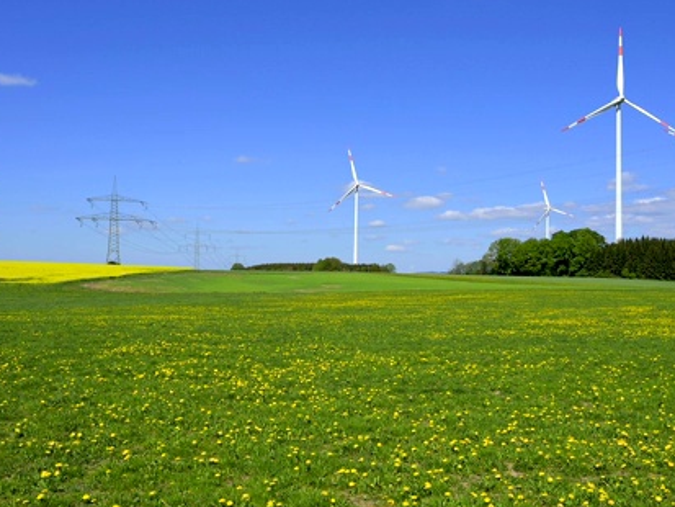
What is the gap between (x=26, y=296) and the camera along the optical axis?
62.1 metres

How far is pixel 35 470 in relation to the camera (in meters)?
11.1

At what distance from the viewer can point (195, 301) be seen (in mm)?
59297

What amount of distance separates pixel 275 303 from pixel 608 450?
1802 inches

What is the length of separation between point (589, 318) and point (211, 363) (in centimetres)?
2474

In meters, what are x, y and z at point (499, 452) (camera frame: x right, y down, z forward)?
(2.74, 3.36, 11.61)

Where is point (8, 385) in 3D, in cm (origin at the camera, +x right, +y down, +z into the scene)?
(-829, 333, 1793)

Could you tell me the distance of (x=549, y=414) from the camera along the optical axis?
14.5 m

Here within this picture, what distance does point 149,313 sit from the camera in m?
44.2

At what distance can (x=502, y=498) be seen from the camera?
9.49 meters

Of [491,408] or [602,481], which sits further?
[491,408]

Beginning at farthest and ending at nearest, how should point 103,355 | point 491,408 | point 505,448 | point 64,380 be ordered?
1. point 103,355
2. point 64,380
3. point 491,408
4. point 505,448

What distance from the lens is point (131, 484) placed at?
10.4 metres

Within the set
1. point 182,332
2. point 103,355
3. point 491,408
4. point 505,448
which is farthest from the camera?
point 182,332

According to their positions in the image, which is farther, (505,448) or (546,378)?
(546,378)

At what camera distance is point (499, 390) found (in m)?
17.3

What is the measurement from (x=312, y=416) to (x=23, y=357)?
12219 millimetres

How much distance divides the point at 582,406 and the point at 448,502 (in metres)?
7.24

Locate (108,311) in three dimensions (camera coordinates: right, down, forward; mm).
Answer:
(-14646, 3744, 45279)

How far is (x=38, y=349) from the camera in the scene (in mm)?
24351

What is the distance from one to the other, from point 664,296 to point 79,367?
5701 cm

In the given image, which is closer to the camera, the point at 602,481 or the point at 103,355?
the point at 602,481

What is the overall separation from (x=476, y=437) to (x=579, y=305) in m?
41.4
